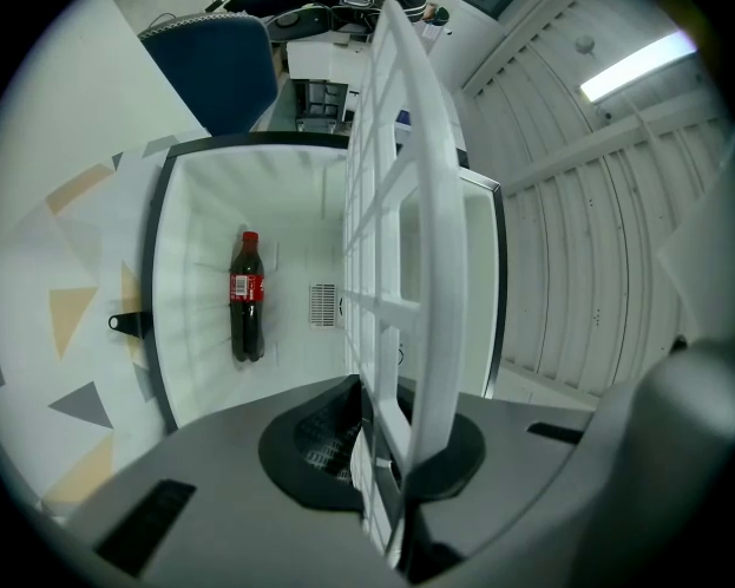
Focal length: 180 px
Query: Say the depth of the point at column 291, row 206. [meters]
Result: about 0.265 meters
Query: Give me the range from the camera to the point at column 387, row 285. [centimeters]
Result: about 7.3 centimeters
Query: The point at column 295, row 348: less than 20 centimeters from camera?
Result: no
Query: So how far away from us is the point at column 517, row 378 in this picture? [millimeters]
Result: about 1378 millimeters
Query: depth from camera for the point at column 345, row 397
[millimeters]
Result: about 87 millimeters
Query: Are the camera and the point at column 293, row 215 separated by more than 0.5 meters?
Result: no
